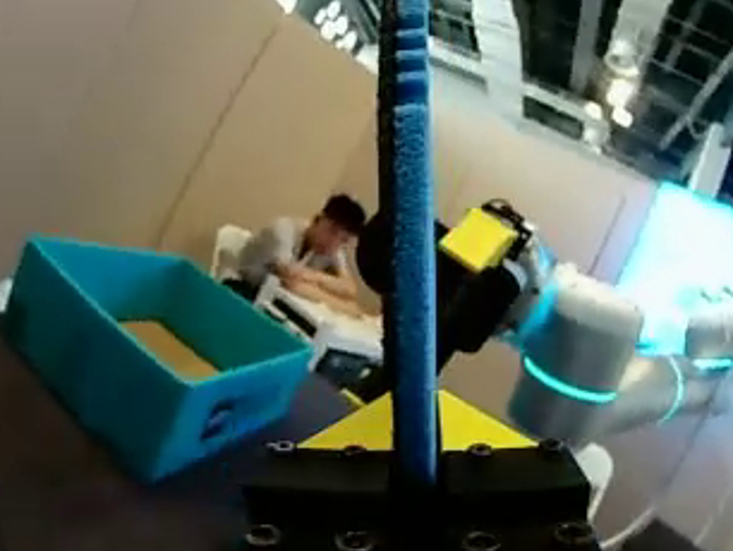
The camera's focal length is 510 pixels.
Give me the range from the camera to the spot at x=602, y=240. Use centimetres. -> The camera is 223.2 centimetres from the spot at x=602, y=240.
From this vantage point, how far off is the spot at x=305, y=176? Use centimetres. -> It's roughly 284.0 centimetres from the lens.
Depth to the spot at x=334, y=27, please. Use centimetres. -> 641.6 centimetres, roughly.
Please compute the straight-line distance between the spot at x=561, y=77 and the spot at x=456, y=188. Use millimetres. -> roughly 5214 millimetres
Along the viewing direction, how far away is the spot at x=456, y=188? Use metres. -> Depth: 2.597 metres.
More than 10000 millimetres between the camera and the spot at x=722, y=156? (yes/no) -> No
